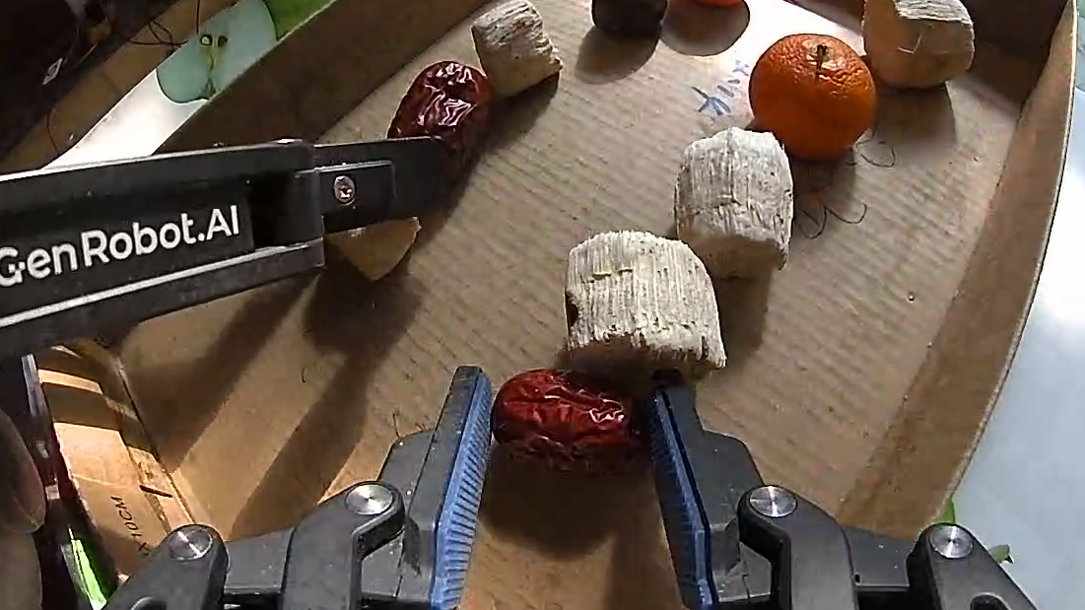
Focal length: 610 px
Which direction in the image, down or up, should the wrinkled red date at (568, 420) be moved toward the ridged pale block at (731, 184)?

up

Pretend the robot grabs the ridged pale block at (731, 184) and brings it to the wrinkled red date. Does the gripper carry it left or right in the frame?

left

Is the ridged pale block at (731, 184) less than 4 centimeters wide from edge to edge? Return a boolean.

true

